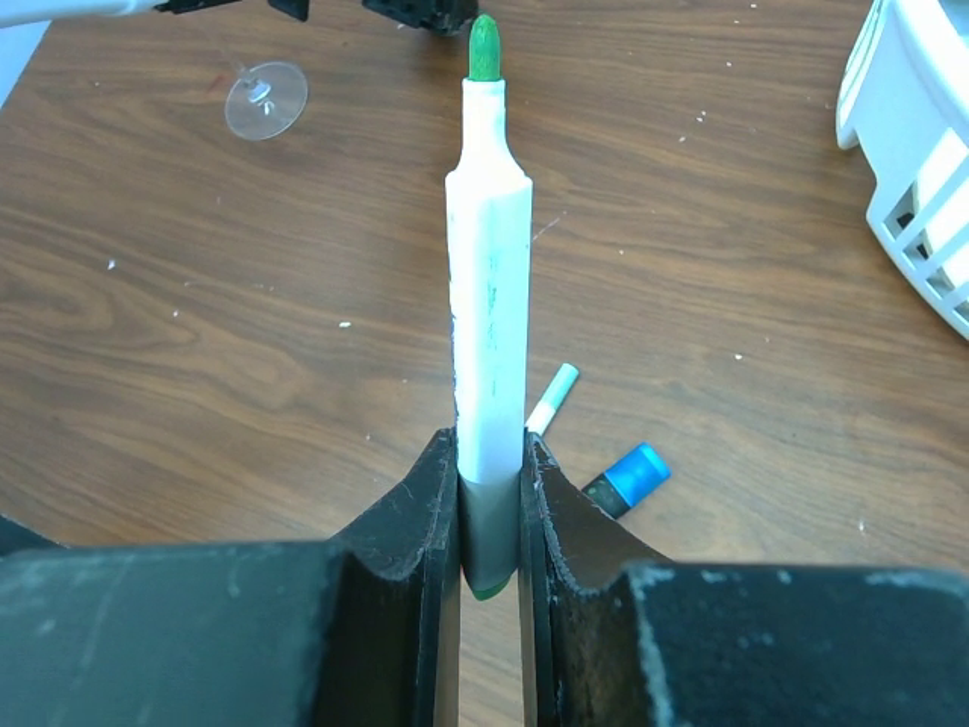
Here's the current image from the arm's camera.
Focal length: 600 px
- In terms of the image's left and right, which way does the blue cap at column 641, row 470 go to reach the bare green nib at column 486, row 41?
- Left
- With the bare green nib as the destination, does the blue cap at column 641, row 470 travel closer to the camera or farther from the camera?
- Closer
- Toward the bare green nib, does the blue cap at column 641, row 470 need to move up or down in the image?
- Up
- Would the blue cap at column 641, row 470 turn out narrow enough for fingers spreading to 2 cm? Write 1 for yes and 0 for no.
- 0
